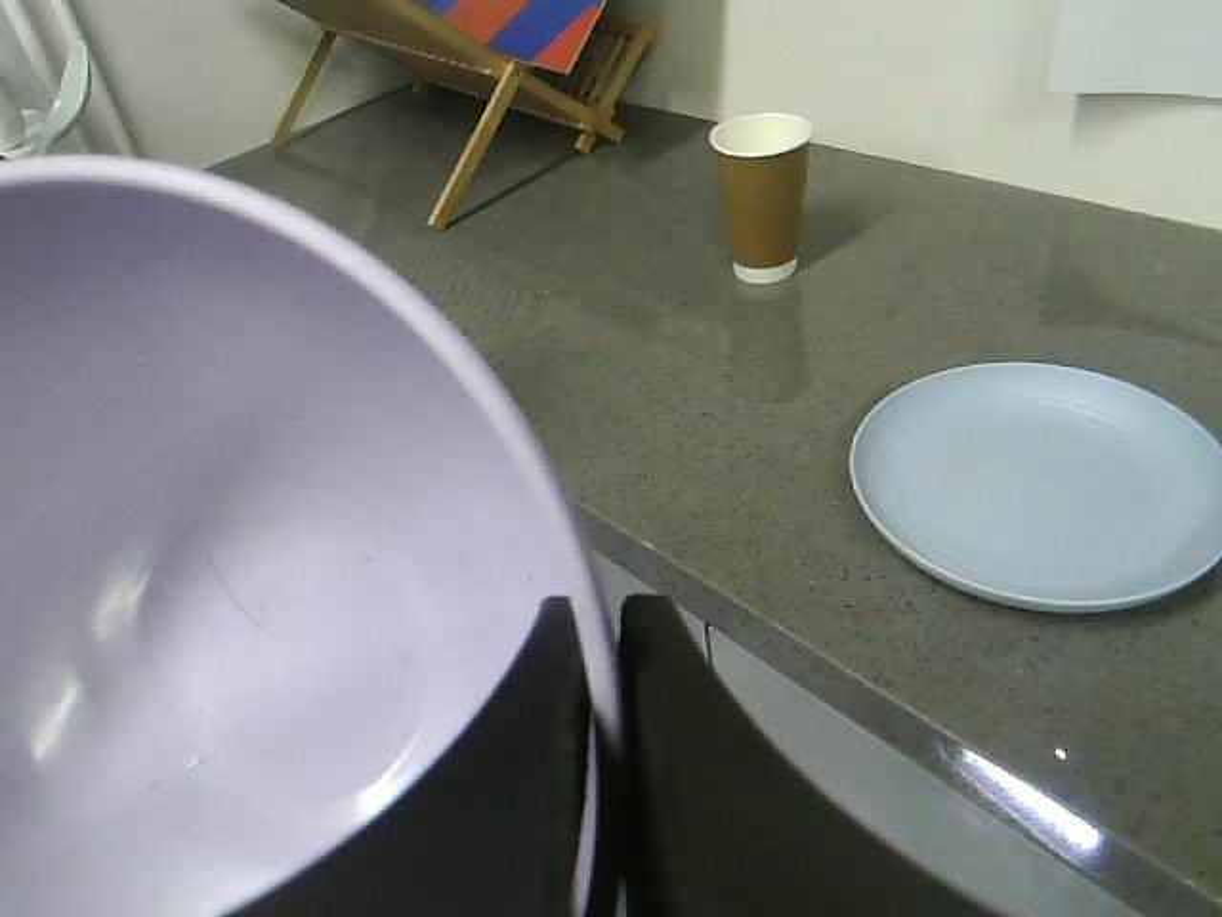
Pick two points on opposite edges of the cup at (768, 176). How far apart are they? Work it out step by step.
Real size: about 14.4 cm
Edge pixels: (757, 115), (787, 275)
Apparent size = sqrt((787 - 757)^2 + (275 - 115)^2) = 163 px
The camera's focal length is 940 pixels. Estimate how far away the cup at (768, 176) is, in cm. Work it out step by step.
Depth = focal length * real size / apparent size = 940 * 14.4 / 163 = 83.0 cm
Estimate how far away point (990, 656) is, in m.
0.527
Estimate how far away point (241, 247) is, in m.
0.123
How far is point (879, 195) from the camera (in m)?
0.975
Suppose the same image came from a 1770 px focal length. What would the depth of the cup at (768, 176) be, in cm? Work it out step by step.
Depth = focal length * real size / apparent size = 1770 * 14.4 / 163 = 156.4 cm
